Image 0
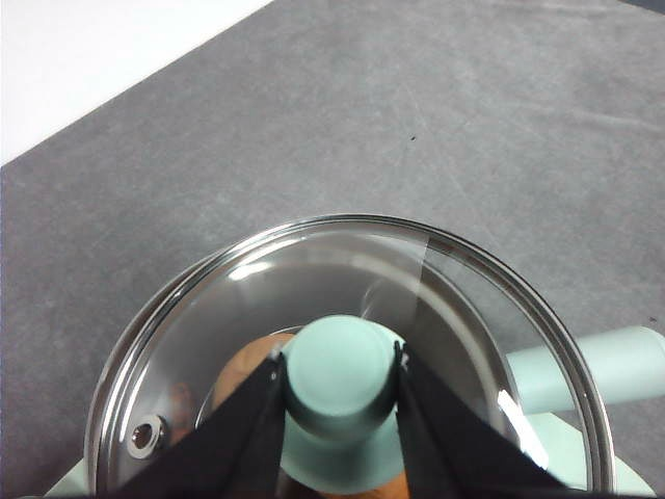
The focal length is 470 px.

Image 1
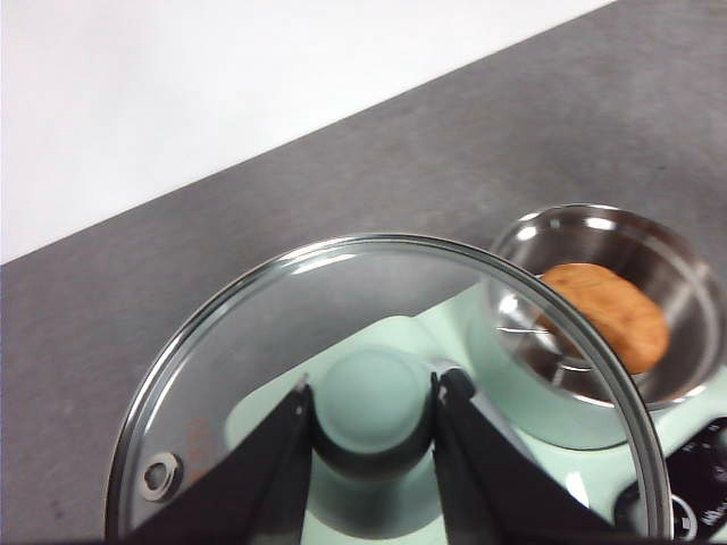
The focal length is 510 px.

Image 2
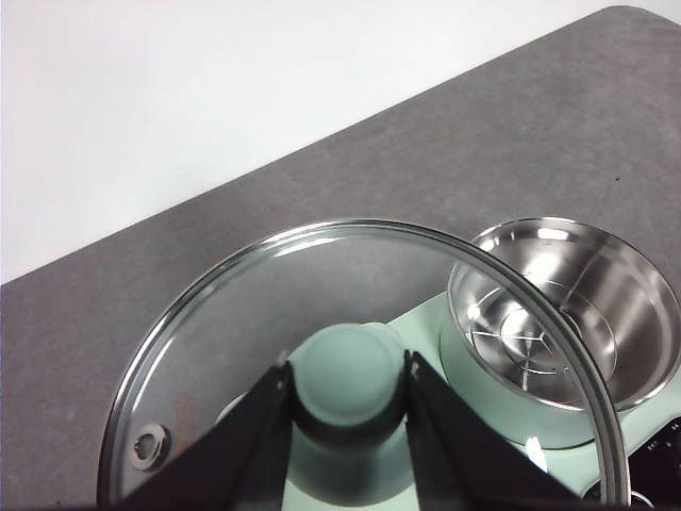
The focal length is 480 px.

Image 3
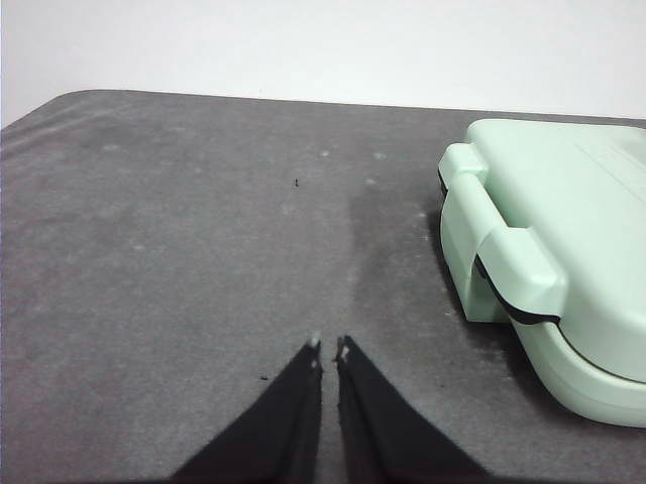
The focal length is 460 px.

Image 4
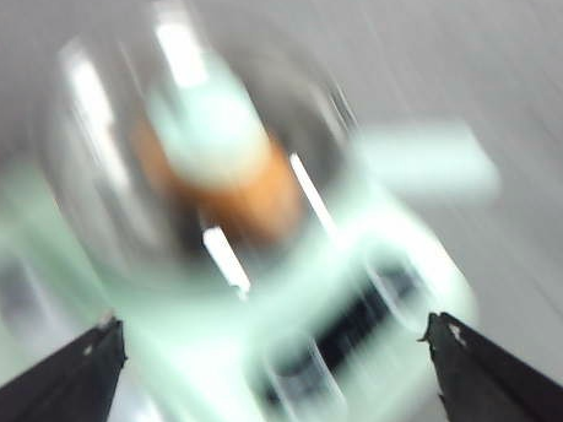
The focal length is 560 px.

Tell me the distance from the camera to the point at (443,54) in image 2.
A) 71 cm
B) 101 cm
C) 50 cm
A) 71 cm
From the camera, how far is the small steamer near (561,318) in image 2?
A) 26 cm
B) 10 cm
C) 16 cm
C) 16 cm
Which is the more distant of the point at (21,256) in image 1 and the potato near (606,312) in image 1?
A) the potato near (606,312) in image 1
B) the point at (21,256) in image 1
B) the point at (21,256) in image 1
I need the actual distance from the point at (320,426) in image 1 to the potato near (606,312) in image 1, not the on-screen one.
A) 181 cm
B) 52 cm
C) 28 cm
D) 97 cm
C) 28 cm
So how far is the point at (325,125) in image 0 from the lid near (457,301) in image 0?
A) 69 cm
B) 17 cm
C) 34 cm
C) 34 cm
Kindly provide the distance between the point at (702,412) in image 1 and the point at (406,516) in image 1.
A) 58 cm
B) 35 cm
B) 35 cm
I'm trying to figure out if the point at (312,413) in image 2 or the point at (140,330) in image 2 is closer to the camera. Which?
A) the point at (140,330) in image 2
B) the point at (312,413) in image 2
B) the point at (312,413) in image 2
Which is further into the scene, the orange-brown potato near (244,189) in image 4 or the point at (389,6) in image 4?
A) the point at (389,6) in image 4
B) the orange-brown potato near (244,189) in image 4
A) the point at (389,6) in image 4
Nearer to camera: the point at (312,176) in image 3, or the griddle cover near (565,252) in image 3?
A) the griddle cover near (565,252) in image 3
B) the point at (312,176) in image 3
A) the griddle cover near (565,252) in image 3
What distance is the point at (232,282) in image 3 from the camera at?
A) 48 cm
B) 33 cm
B) 33 cm
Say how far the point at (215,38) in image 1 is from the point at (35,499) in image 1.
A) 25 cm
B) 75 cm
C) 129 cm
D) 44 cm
D) 44 cm
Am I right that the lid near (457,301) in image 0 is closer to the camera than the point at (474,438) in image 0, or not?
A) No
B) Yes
A) No
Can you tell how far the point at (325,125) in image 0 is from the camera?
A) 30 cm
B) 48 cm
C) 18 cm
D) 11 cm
B) 48 cm
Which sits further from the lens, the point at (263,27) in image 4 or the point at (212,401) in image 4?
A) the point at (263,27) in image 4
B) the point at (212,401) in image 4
A) the point at (263,27) in image 4
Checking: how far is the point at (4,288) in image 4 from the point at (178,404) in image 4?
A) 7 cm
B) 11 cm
B) 11 cm
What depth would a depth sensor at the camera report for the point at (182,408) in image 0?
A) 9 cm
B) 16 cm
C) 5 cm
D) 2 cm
B) 16 cm
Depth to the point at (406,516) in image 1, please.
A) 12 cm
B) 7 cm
A) 12 cm
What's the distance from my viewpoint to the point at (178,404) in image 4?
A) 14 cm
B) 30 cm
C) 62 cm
B) 30 cm
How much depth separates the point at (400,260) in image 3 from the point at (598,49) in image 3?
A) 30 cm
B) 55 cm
A) 30 cm
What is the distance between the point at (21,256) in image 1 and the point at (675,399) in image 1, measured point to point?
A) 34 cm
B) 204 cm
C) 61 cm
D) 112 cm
C) 61 cm
